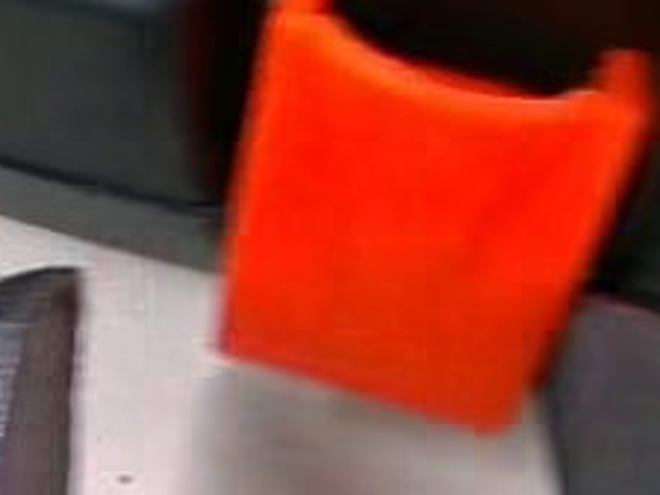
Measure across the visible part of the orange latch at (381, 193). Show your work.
Actual size ~ 2.9 cm
Endpoints: (239, 155), (595, 250)
Size in pixels = sqrt((595 - 239)**2 + (250 - 155)**2) = 368 px
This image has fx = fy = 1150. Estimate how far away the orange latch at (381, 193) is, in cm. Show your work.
Distance = focal length * actual size / size in pixels = 1150 * 2.9 / 368 = 9.1 cm
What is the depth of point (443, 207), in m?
0.09
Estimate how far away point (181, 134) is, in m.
0.10
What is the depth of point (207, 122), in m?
0.10
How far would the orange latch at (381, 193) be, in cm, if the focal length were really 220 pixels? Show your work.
Distance = focal length * actual size / size in pixels = 220 * 2.9 / 368 = 1.7 cm
